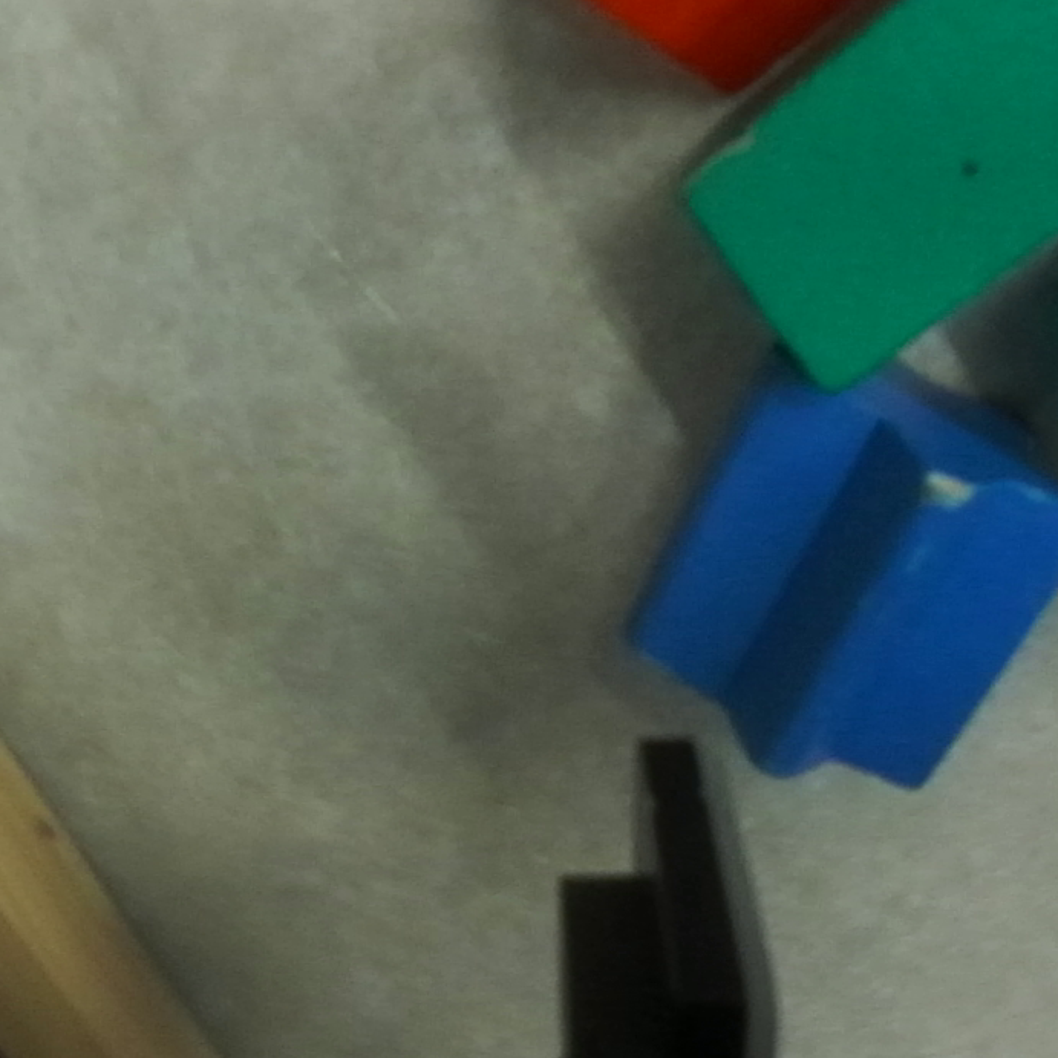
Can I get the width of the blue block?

roughly 4.0 cm

